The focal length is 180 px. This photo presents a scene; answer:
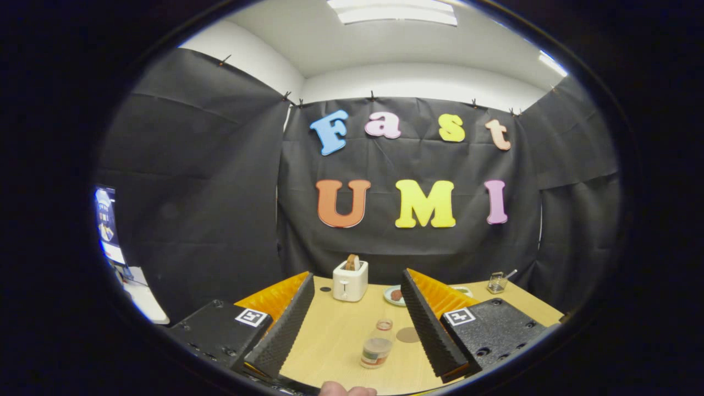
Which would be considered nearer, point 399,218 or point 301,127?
point 399,218

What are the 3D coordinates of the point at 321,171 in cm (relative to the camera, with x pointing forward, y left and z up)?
(107.3, 21.9, 23.7)

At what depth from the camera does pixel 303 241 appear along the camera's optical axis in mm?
1011

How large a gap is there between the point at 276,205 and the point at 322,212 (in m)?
0.317

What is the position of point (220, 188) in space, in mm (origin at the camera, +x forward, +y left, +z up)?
(722, 692, 94)

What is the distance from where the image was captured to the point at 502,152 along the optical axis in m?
0.892

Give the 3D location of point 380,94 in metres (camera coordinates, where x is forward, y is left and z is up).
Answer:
(1.161, -0.187, 1.001)

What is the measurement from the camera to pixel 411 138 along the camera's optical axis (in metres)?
1.020

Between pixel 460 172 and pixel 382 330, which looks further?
pixel 460 172

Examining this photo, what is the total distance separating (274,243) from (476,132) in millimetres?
1569

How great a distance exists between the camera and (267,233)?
955mm

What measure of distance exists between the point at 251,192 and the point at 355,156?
2.151 feet

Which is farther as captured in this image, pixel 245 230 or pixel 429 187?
pixel 429 187

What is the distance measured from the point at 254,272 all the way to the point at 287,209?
484 mm

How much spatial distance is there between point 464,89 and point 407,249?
1.631 metres

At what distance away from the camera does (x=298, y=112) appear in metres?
1.187

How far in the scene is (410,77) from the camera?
1.204 metres

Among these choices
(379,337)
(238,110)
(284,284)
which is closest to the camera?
(284,284)

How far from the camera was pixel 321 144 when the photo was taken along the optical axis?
1.113 meters

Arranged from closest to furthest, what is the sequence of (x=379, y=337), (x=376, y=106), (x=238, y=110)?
(x=379, y=337)
(x=238, y=110)
(x=376, y=106)

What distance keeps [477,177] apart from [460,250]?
0.508 meters

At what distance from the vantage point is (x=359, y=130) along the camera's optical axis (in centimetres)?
108.8

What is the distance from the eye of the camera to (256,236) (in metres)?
0.886
